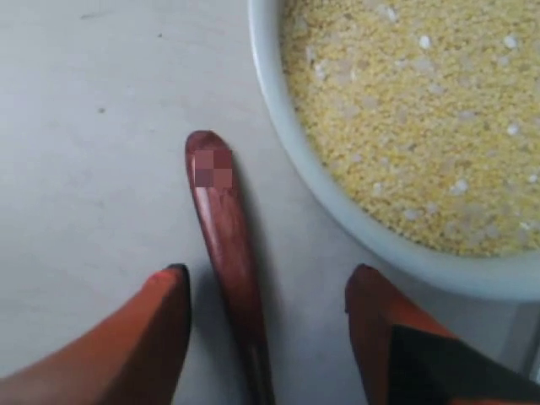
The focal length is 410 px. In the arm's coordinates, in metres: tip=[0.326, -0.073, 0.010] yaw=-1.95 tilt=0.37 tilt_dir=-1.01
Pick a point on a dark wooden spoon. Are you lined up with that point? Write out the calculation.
Dark wooden spoon: at (214, 186)
Going straight down, the gripper lands at: (263, 279)
Gap right in the image ≈ -0.017 m
Gap up in the image ≈ 0.031 m
Image right, in the arm's axes = (cos(yaw), sin(yaw)) = (cos(-1.95), sin(-1.95)) = (-0.370, -0.929)
Image up, in the arm's axes = (-sin(yaw), cos(yaw)) = (0.929, -0.370)
Move = gap right × image right + gap up × image up = -0.017 × (-0.370, -0.929) + 0.031 × (0.929, -0.370) = (0.035, 0.004) m
Goal = tip + move = (0.326, -0.073) + (0.035, 0.004) = (0.361, -0.069) m
Distance to move = √(0.035² + 0.004²) = 0.035 m
Lined up (within 0.02 m)? 0.035 ≥ 0.02, so no
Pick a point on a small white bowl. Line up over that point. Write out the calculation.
Small white bowl: at (509, 278)
Going straight down, the gripper lands at: (263, 279)
Gap right in the image ≈ 0.043 m
Gap up in the image ≈ 0.013 m
Image right, in the arm's axes = (cos(yaw), sin(yaw)) = (cos(-1.95), sin(-1.95)) = (-0.370, -0.929)
Image up, in the arm's axes = (-sin(yaw), cos(yaw)) = (0.929, -0.370)
Move = gap right × image right + gap up × image up = 0.043 × (-0.370, -0.929) + 0.013 × (0.929, -0.370) = (-0.004, -0.045) m
Goal = tip + move = (0.326, -0.073) + (-0.004, -0.045) = (0.322, -0.118) m
Distance to move = √((-0.004)² + (-0.045)²) = 0.045 m
Lined up before the move (within 0.02 m)? 0.045 ≥ 0.02, so no
